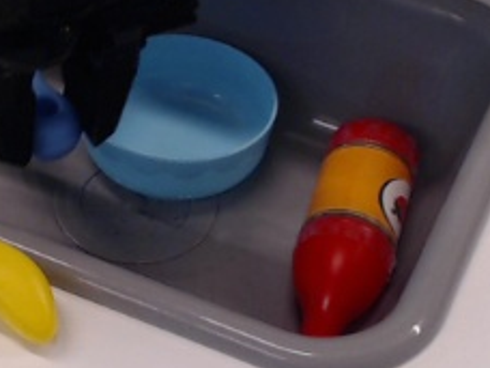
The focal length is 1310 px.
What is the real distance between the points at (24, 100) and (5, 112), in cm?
0.7
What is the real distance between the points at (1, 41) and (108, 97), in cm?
4.7
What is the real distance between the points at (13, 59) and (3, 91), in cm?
1.1
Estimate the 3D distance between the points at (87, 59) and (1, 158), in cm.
4.3
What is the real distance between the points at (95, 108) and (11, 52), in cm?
4.2
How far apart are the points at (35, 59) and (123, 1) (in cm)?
3.4
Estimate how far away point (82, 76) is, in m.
0.44
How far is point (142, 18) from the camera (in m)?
0.42
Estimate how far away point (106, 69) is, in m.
0.42
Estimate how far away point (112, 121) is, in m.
0.44
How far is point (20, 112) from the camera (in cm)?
41.8
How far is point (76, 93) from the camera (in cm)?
45.1
